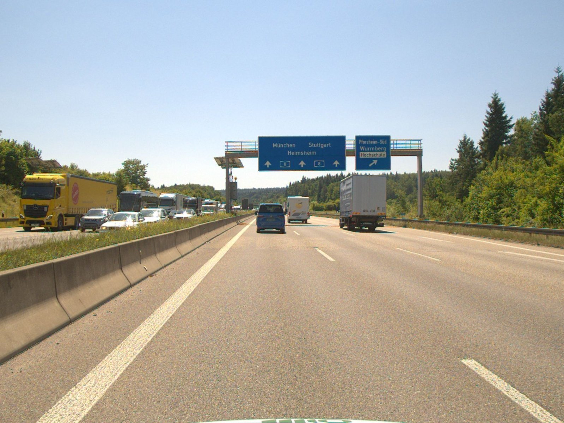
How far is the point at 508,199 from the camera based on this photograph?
43.4m

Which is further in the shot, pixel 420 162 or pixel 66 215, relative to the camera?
pixel 420 162

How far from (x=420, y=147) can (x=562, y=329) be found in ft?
181

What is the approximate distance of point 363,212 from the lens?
4072cm

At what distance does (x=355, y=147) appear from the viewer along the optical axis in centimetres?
6021

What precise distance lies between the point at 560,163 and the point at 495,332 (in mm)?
32226

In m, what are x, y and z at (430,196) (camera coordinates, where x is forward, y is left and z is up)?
(68.37, -17.74, 1.74)

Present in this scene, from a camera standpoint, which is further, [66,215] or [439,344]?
[66,215]

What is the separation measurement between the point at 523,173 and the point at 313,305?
42.3m

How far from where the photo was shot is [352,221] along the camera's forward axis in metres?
43.5

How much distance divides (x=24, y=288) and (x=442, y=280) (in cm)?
861

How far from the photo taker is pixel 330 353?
5935 millimetres

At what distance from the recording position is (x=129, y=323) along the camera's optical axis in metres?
7.52

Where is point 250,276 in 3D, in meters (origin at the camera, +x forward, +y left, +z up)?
(12.63, 0.70, -1.38)

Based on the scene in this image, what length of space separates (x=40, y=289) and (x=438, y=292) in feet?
22.3

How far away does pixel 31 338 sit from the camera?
243 inches

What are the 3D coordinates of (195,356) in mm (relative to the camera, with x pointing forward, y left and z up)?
(5862, 895, -1420)

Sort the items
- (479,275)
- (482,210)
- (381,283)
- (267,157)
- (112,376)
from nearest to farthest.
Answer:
1. (112,376)
2. (381,283)
3. (479,275)
4. (482,210)
5. (267,157)

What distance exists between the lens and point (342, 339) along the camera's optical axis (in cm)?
671

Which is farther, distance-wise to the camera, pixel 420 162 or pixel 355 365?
pixel 420 162

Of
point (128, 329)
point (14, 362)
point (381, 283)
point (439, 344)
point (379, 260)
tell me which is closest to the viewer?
point (14, 362)

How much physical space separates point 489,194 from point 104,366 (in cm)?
4662

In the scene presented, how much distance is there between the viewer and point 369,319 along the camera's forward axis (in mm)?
7883
